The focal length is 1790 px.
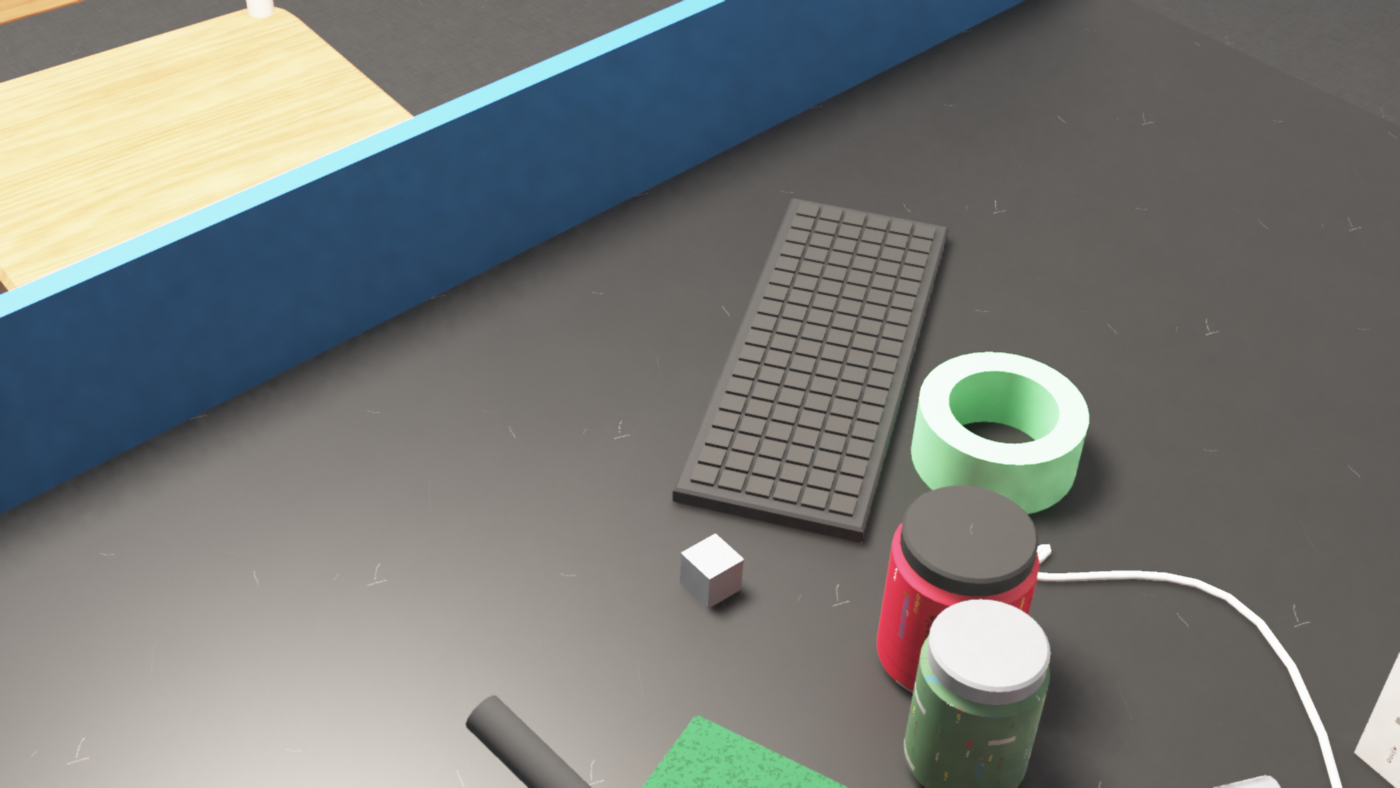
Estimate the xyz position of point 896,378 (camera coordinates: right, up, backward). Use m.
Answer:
(0.142, 0.011, -1.294)

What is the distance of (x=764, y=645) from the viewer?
1.117 metres

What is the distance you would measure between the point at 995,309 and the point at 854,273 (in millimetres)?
112

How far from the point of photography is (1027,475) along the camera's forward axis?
118.9 centimetres

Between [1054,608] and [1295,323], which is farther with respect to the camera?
[1295,323]

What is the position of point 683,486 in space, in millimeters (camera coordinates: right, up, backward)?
(-11, -62, -1201)

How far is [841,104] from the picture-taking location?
159.8cm

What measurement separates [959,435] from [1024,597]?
186 millimetres

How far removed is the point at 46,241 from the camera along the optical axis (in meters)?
1.629

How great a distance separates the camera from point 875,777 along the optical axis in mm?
1044

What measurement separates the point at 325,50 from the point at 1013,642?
118.6cm

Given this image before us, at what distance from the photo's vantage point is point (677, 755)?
1.004m

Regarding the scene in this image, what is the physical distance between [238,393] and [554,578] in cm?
28.8

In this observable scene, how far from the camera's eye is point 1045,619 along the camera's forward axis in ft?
3.751

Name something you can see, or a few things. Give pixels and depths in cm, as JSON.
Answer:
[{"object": "keyboard", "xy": [816, 372], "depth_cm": 129.1}, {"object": "cube", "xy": [711, 571], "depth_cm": 112.4}]

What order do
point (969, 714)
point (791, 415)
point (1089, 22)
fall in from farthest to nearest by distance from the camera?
1. point (1089, 22)
2. point (791, 415)
3. point (969, 714)

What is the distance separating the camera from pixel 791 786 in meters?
0.991
